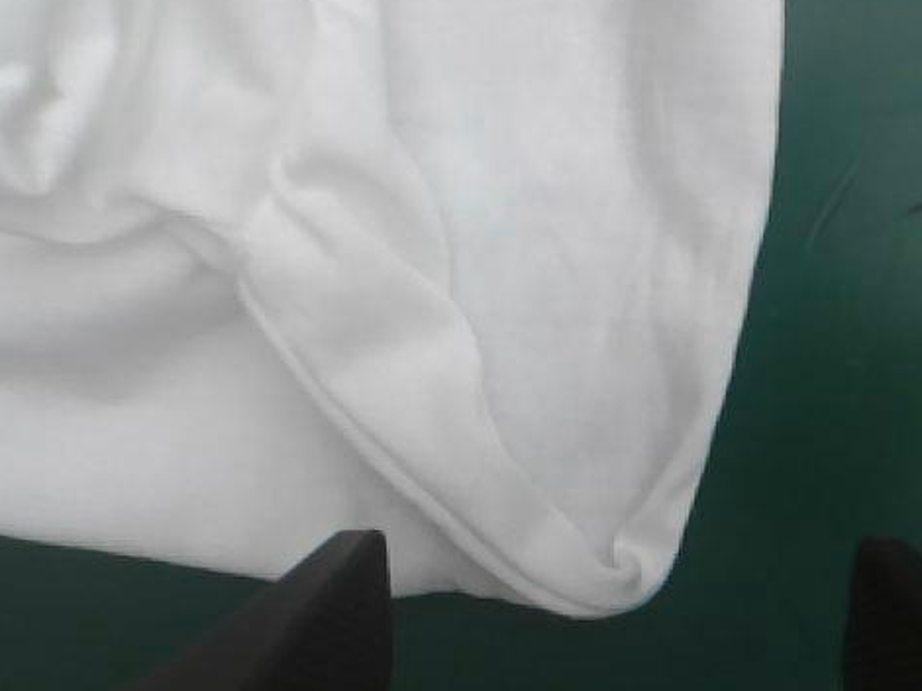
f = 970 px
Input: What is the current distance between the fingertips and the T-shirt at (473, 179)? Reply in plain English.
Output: I estimate 6.8 cm.
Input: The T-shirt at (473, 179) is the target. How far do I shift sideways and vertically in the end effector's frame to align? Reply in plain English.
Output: Move the gripper 2.2 cm to the left and 4.5 cm up.
